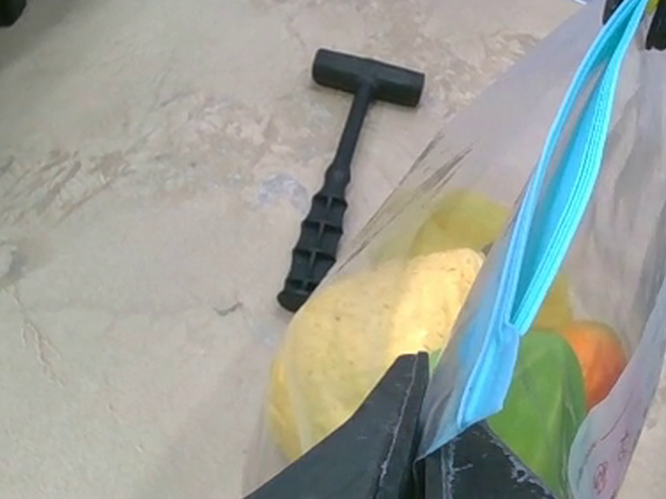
1. Is the spot at [280, 480] further away from the camera than the spot at [374, 122]?
nope
2. Is the spot at [94, 360] further away from the camera than the spot at [363, 6]?
nope
3. Find the distance between the spot at [266, 351] and the camera. Use m.
0.378 metres
4. How much distance separates the camera from the spot at [62, 390]? Use m.
0.357 metres
5. How far into the scene is the spot at [46, 365], counting from the camera? Use m.
0.365 metres
